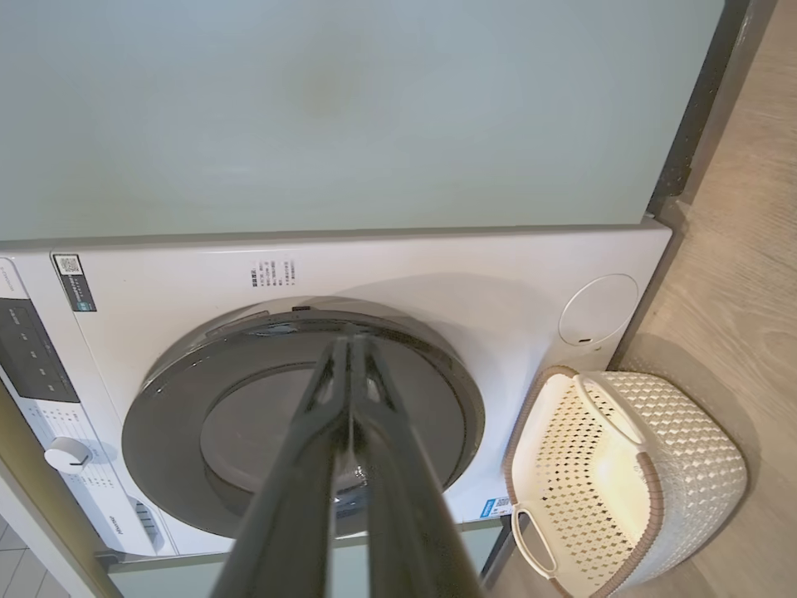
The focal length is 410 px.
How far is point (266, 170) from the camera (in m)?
0.367
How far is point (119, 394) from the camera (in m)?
0.472
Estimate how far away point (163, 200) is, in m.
0.364
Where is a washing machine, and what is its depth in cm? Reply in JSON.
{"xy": [154, 337], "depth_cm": 43.9}
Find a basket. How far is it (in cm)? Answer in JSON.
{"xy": [627, 472], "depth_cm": 58.8}
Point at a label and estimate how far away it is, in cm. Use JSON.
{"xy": [70, 268], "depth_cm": 37.8}
